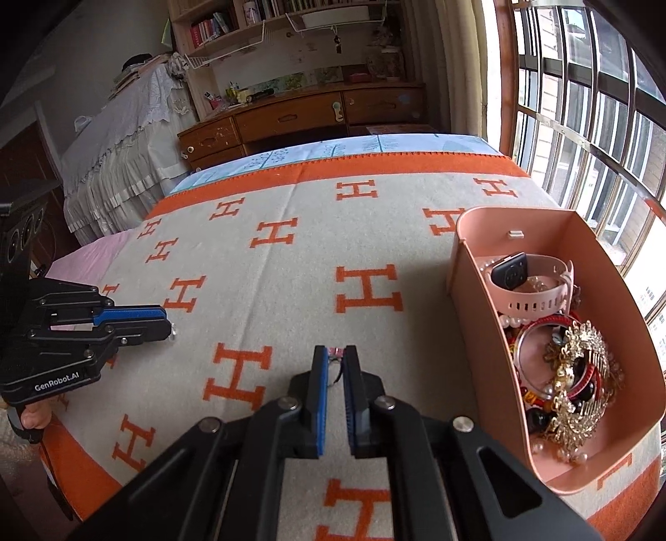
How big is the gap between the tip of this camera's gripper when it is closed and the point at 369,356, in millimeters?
28

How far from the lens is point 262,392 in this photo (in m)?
0.143

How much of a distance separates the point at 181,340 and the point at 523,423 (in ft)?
0.744

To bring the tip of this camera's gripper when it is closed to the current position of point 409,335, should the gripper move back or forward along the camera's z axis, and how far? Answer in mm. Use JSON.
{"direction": "forward", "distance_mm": 23}

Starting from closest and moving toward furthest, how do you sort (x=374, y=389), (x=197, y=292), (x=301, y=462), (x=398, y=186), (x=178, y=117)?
(x=374, y=389) < (x=301, y=462) < (x=197, y=292) < (x=398, y=186) < (x=178, y=117)

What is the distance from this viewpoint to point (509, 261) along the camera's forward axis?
0.143m

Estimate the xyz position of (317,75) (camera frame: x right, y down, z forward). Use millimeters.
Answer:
(-99, -1255, 1129)

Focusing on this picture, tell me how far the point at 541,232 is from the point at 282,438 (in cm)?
22.4

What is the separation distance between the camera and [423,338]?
149mm

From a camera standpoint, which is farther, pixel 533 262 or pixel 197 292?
pixel 197 292

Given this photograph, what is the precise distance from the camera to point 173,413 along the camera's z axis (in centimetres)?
13.7

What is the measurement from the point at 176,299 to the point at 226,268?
6.1 centimetres

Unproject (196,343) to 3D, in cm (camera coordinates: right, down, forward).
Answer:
(-10.8, 4.5, 17.5)

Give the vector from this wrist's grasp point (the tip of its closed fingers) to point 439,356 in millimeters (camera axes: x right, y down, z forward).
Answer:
(62, 5, 10)

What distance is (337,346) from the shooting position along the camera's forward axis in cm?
15.7

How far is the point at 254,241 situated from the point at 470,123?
0.640 metres

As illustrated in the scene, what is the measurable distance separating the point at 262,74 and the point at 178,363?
1.688m

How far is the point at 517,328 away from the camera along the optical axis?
12.7cm

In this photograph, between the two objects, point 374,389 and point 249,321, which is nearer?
point 374,389

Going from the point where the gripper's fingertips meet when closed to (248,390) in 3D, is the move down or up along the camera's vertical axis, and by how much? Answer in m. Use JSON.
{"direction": "down", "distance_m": 0.029}

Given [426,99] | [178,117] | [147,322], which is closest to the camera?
[147,322]

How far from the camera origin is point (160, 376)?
15.8 centimetres

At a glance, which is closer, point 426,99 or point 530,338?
point 530,338

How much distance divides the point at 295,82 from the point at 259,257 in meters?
1.541

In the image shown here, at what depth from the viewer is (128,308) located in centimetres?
14.1

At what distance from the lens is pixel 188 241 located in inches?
11.07

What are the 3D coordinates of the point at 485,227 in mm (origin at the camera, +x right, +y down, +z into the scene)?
(110, -43, 157)
